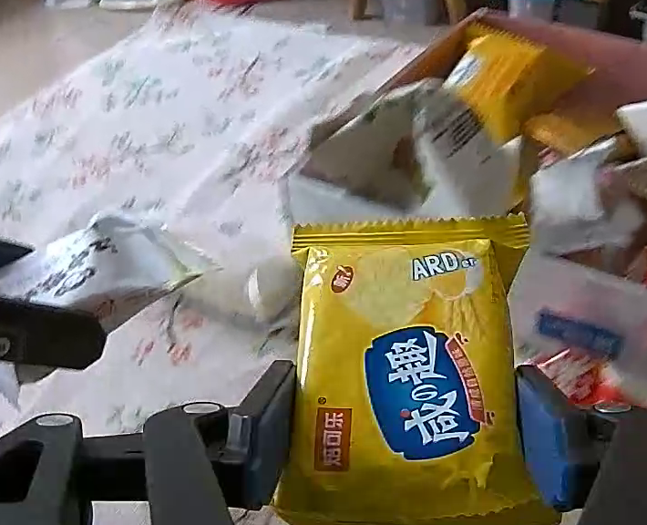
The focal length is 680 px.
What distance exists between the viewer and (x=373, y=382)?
0.130m

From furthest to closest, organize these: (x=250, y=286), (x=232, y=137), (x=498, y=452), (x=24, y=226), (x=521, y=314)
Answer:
(x=232, y=137) → (x=24, y=226) → (x=250, y=286) → (x=521, y=314) → (x=498, y=452)

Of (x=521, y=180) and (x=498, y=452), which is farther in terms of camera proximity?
(x=521, y=180)

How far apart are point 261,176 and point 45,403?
0.163 metres

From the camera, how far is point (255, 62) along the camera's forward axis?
451 millimetres

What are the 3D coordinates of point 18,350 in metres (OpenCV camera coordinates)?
(-0.078, 0.023, 0.161)

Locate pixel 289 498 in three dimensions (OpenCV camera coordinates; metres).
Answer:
(-0.007, 0.043, 0.120)

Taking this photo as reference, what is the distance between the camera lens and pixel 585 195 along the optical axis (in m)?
0.227

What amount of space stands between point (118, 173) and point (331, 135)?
0.604ft

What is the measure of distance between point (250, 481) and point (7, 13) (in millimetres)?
1902

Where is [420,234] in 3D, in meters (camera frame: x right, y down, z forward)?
(0.022, -0.006, 0.151)

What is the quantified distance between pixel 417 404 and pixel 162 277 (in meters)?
0.103

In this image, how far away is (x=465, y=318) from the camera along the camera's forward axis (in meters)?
0.135

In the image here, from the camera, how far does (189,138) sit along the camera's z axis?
1.269 ft

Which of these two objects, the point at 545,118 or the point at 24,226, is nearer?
the point at 545,118

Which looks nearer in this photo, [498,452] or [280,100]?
[498,452]

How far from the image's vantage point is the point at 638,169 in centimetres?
25.3

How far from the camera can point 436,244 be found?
149mm

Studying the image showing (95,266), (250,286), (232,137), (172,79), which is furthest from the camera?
(172,79)

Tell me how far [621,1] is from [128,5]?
3.583 ft

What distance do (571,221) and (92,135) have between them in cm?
30.4

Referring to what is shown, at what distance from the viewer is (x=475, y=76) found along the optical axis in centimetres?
30.7

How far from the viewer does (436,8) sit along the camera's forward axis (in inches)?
45.60
